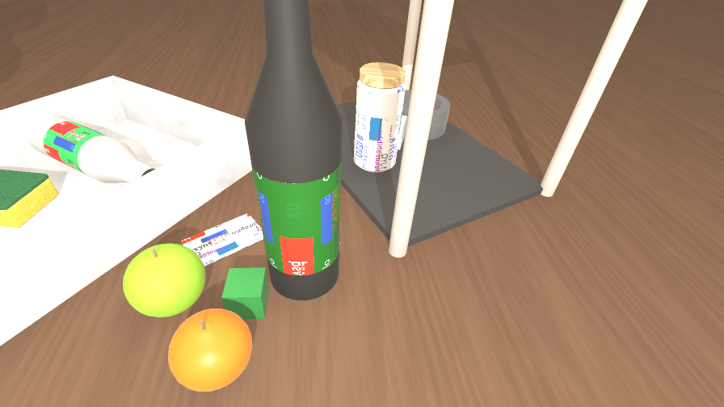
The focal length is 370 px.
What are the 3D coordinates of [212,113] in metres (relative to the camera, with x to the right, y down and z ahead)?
(-0.217, -0.131, 0.531)

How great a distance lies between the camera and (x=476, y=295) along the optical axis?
0.395 metres

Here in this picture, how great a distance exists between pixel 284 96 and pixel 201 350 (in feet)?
0.646

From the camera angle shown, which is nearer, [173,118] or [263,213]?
[263,213]

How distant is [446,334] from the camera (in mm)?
357

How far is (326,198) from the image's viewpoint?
307 millimetres

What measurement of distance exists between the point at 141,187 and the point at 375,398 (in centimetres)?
32.2

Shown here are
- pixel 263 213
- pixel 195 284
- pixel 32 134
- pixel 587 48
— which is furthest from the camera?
pixel 587 48

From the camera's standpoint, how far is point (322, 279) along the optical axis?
14.45 inches

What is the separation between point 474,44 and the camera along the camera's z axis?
1.155 metres

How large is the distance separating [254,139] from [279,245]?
0.106 metres

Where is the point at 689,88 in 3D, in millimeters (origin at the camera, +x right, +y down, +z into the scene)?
(845, -297, 943)

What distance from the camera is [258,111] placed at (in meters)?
0.261

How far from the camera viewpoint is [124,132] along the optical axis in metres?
0.615

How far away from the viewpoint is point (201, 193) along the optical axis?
478 millimetres

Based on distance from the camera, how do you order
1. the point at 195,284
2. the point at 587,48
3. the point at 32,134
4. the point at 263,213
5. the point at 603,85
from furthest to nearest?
1. the point at 587,48
2. the point at 32,134
3. the point at 603,85
4. the point at 195,284
5. the point at 263,213

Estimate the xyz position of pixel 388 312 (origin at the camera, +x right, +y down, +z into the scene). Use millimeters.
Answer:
(27, 112, 372)

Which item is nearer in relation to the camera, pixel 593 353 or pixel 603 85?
pixel 593 353

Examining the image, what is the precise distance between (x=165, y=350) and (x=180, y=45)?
919mm

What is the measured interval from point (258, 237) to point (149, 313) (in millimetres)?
146

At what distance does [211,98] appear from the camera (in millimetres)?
740

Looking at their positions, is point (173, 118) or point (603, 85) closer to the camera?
point (603, 85)

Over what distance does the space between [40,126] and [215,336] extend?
45.3 centimetres
